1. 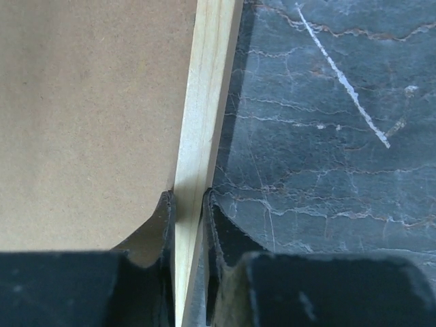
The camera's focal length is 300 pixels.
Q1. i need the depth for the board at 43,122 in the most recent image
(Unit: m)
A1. Around 0.161m

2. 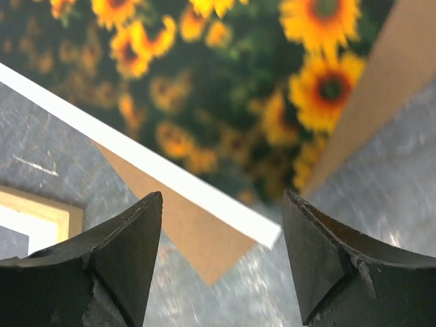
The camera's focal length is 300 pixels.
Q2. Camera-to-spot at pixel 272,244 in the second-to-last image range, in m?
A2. Around 0.153m

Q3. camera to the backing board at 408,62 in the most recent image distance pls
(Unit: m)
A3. Around 0.156m

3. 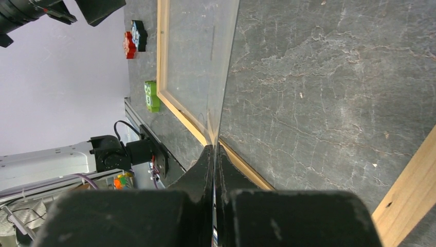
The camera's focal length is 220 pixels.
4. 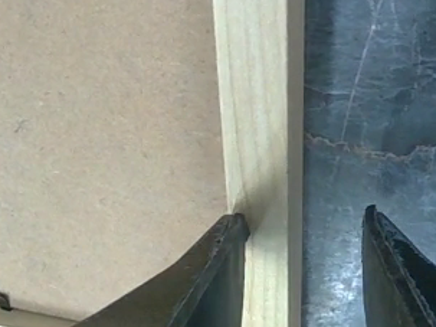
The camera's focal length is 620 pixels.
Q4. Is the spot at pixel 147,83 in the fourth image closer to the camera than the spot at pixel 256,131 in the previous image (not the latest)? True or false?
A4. True

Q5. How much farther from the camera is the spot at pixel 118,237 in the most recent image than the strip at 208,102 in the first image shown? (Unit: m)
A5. 0.050m

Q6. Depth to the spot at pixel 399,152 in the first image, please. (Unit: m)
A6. Around 0.127m

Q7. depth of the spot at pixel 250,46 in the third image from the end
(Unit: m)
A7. Around 0.193m

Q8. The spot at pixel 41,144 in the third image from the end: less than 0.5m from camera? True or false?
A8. True

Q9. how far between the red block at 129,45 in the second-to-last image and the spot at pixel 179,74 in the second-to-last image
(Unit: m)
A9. Around 0.278m

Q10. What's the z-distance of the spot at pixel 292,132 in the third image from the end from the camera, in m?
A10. Around 0.183m

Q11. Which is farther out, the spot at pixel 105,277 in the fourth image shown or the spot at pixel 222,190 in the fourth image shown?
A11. The spot at pixel 105,277 in the fourth image shown

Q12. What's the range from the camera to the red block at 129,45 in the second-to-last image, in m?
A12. Around 0.591m

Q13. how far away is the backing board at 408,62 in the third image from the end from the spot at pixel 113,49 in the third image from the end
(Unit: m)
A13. Around 0.211m

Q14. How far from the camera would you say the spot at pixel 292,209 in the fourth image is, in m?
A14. Around 0.152m

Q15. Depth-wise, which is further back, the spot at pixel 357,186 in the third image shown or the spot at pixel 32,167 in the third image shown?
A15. The spot at pixel 32,167 in the third image shown

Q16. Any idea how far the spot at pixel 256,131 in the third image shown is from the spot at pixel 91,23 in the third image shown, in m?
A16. Around 0.345m

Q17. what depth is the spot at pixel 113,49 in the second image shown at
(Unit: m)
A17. Around 0.243m

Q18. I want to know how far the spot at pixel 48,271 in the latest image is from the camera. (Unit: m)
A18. Around 0.200m

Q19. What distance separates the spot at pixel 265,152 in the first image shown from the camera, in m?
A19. Around 0.141m

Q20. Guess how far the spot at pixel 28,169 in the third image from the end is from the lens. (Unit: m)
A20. Around 0.300m

